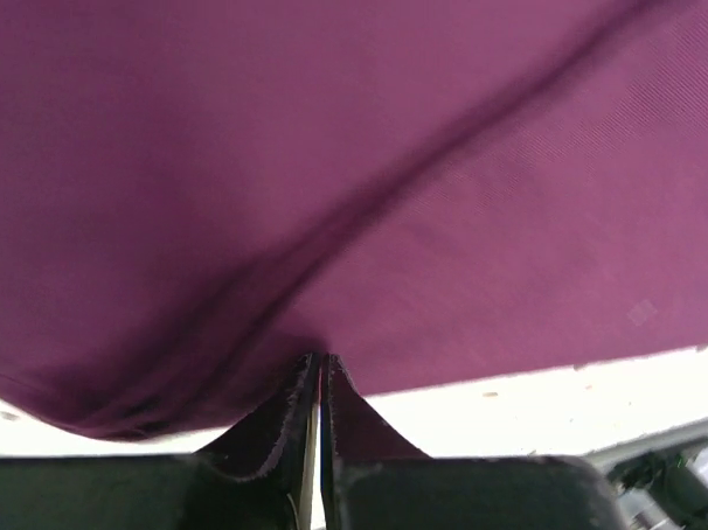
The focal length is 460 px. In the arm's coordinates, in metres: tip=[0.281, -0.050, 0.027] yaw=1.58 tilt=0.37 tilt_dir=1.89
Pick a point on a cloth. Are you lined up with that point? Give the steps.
Cloth: pixel (439, 192)
Where the gripper would land: (315, 342)
Error right in the image ≈ 0.043 m
Error up in the image ≈ 0.046 m
Image right, in the arm's axes = (cos(yaw), sin(yaw)) = (cos(1.58), sin(1.58)) = (-0.009, 1.000)
Image up, in the arm's axes = (-sin(yaw), cos(yaw)) = (-1.000, -0.009)
Move = error right * image right + error up * image up = 0.043 * (-0.009, 1.000) + 0.046 * (-1.000, -0.009) = (-0.046, 0.043) m
Target = tip + move = (0.281, -0.050) + (-0.046, 0.043) = (0.235, -0.007) m
Distance to move = sqrt((-0.046)^2 + 0.043^2) = 0.063 m
Lined up (within 0.02 m)? 0.063 >= 0.02, so no
